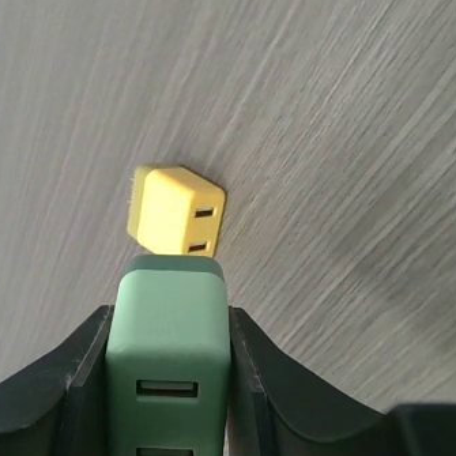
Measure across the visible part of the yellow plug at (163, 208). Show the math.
Actual size ~ 4.7 cm
Edges: (131, 205), (221, 216)
Size in pixels = sqrt((221 - 131)**2 + (216 - 205)**2) = 91 px
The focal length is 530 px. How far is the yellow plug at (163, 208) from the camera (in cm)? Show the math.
Distance from the camera = focal length * actual size / size in pixels = 530 * 4.7 / 91 = 27.4 cm
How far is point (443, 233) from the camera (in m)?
0.179
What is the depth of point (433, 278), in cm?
18.3
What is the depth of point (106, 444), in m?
0.093
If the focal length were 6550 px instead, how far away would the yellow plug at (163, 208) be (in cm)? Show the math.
Distance from the camera = focal length * actual size / size in pixels = 6550 * 4.7 / 91 = 338.3 cm
